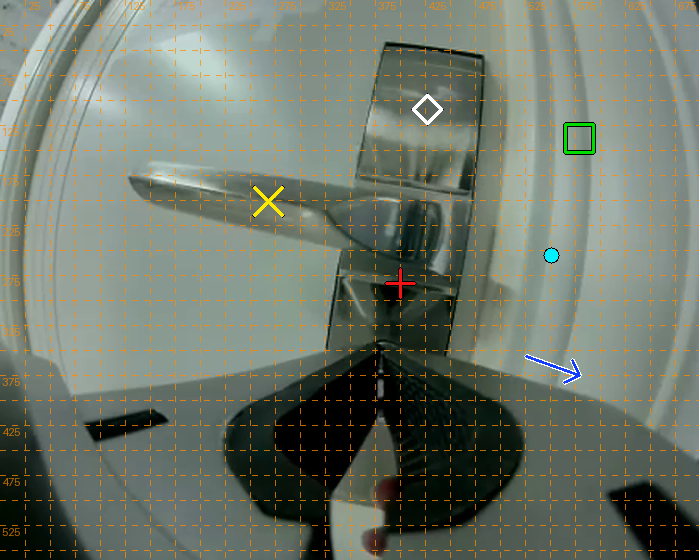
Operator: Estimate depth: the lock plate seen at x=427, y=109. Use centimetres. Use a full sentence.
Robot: Measured from the camera, the lock plate seen at x=427, y=109 is 11.3 cm away.
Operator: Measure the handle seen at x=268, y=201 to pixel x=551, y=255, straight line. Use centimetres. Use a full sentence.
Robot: Measured point to point, the handle seen at x=268, y=201 and pixel x=551, y=255 are 12.1 cm apart.
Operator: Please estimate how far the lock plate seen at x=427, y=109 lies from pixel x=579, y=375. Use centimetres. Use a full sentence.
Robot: A string stretched from the lock plate seen at x=427, y=109 to pixel x=579, y=375 would measure 16.7 cm.
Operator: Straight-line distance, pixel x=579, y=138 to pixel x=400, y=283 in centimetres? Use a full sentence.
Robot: A string stretched from pixel x=579, y=138 to pixel x=400, y=283 would measure 12.2 cm.
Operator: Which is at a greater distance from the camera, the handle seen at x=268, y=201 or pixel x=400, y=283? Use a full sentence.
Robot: Of the two, the handle seen at x=268, y=201 and pixel x=400, y=283, the farther is pixel x=400, y=283.
